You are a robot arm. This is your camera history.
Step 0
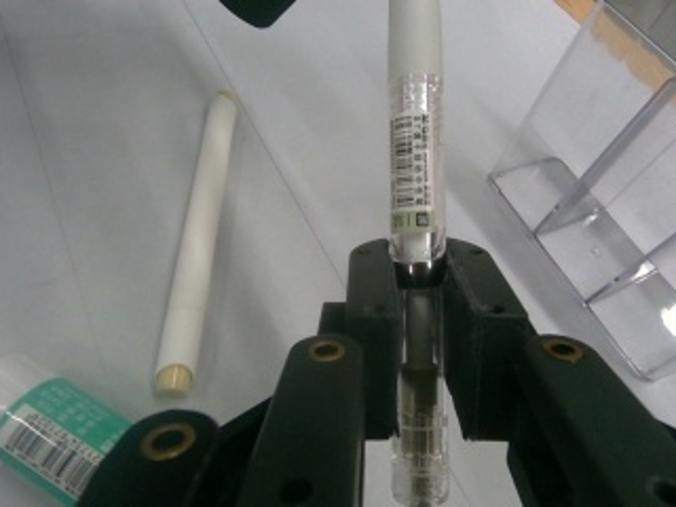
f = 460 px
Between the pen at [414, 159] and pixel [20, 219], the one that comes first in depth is the pen at [414, 159].
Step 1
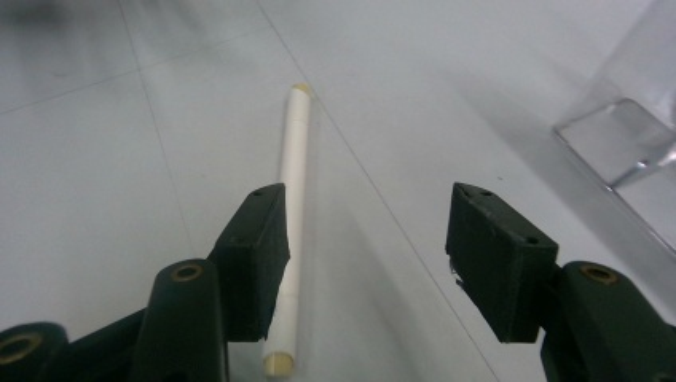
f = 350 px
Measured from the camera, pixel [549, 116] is 0.194 m away.
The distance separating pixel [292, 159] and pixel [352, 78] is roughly 0.072 m.
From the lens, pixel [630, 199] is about 0.165 m away.
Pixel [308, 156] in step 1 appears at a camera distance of 0.185 m.
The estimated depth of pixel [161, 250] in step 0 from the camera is 0.189 m.
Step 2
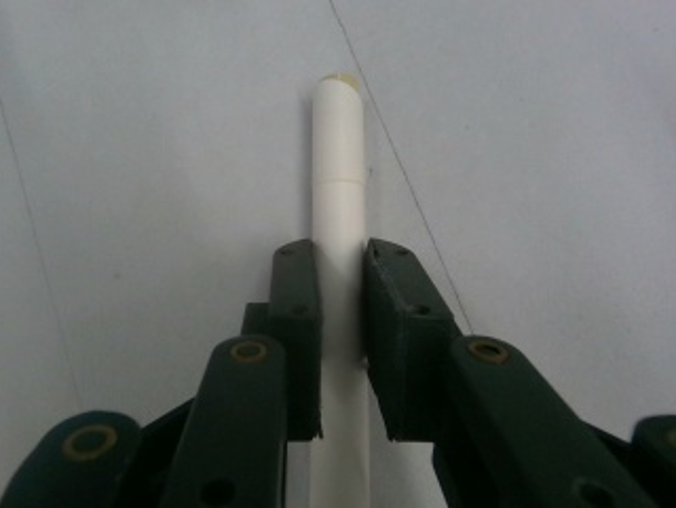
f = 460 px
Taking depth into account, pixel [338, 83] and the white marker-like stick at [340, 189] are 0.022 m apart.
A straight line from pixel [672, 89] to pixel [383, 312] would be 0.119 m long.
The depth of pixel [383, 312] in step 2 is 0.079 m.
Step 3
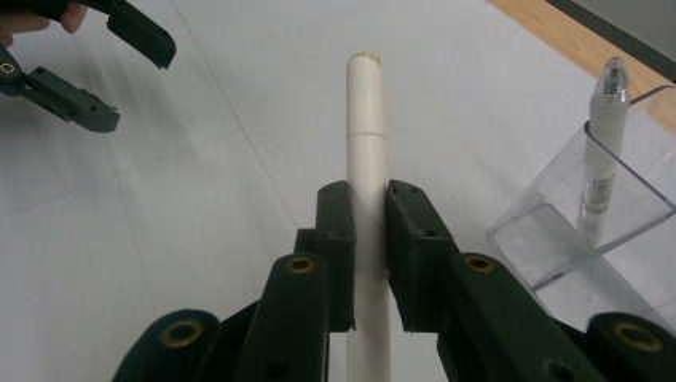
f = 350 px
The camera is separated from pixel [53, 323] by 0.185 m.
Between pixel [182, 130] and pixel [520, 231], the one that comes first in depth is pixel [520, 231].
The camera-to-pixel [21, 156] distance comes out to 0.240 m.
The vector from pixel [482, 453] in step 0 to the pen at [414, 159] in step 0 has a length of 0.126 m.
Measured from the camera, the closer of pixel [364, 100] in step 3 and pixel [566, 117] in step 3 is pixel [364, 100] in step 3.
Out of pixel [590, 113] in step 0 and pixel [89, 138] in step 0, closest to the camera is pixel [590, 113] in step 0.
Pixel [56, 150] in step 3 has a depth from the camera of 0.245 m.
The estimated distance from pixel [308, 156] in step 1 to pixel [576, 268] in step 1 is 0.138 m.
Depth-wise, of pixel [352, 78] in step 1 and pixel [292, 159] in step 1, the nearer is pixel [292, 159] in step 1.
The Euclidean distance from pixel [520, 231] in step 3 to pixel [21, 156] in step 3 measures 0.330 m.
